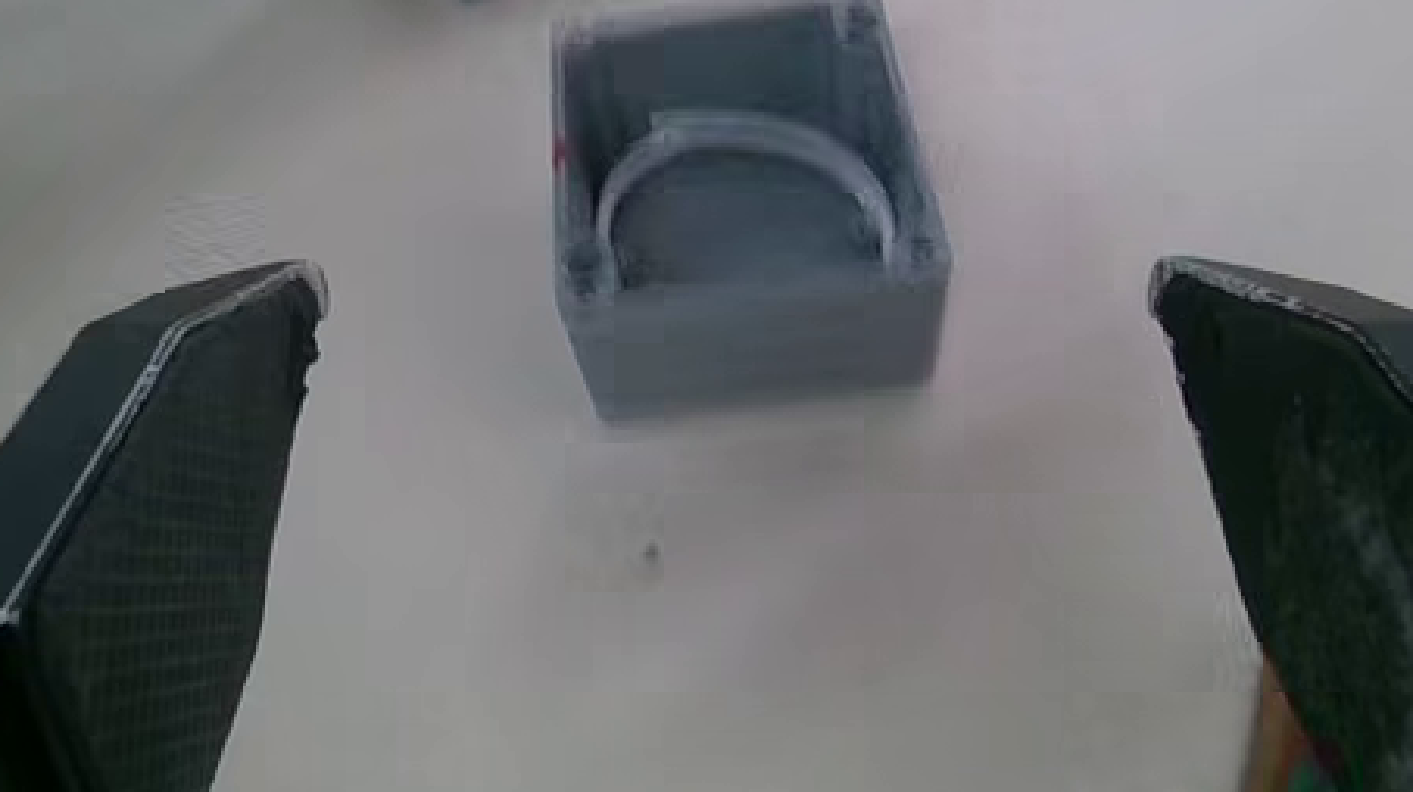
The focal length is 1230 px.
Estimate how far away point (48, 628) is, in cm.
6.1
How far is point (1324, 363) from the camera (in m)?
0.078
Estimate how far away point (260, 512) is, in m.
0.089
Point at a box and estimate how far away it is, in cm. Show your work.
Location: (737, 151)
Edge pixels: (721, 7), (768, 397)
Span in the image = sqrt((768 - 721)**2 + (397 - 7)**2) = 393 px
True span ~ 8.2 cm
Distance = focal length * true span / span in the image = 1230 * 8.2 / 393 = 25.7 cm
